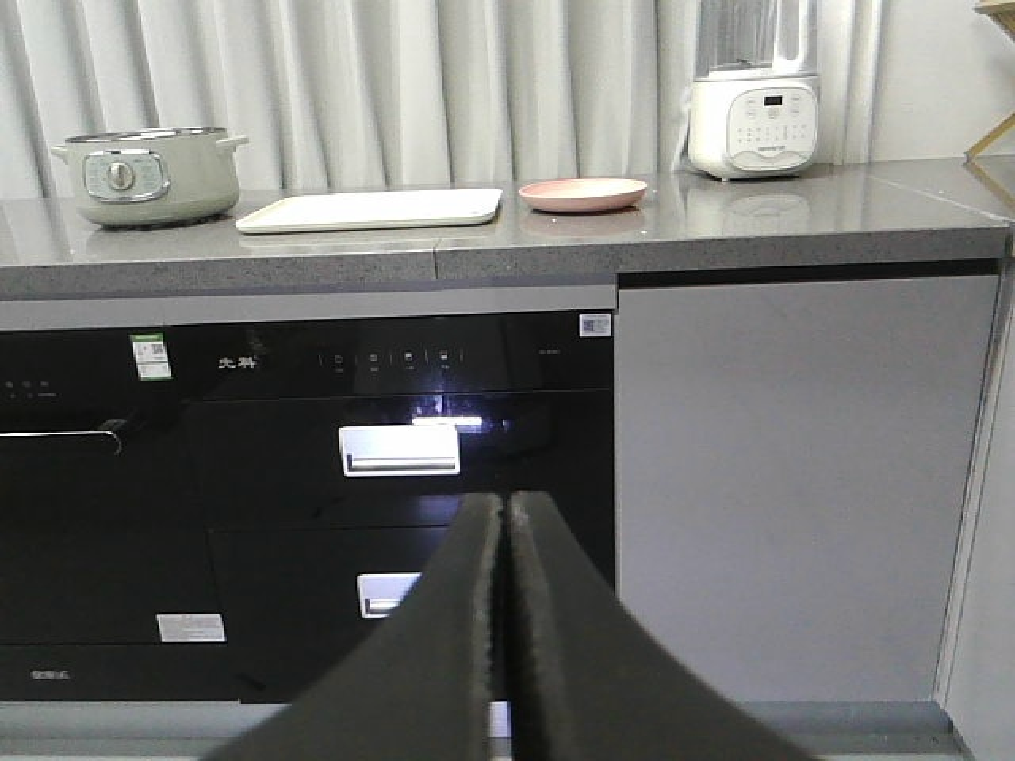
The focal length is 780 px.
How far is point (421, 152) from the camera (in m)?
1.56
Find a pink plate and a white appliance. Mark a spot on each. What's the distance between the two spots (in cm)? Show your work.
Pink plate: pixel (533, 194), depth ≈ 126.2 cm
White appliance: pixel (755, 72), depth ≈ 131.4 cm
Difference across the image ≈ 42.8 cm
Depth difference = 131.4 - 126.2 = 5.2 cm
Straight-line distance = √(difference across the image² + depth difference²) = √(42.8² + 5.2²) = 43.1 cm
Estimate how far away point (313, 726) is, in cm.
6.2
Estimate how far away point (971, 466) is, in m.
1.05
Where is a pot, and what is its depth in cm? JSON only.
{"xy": [156, 175], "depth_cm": 116.9}
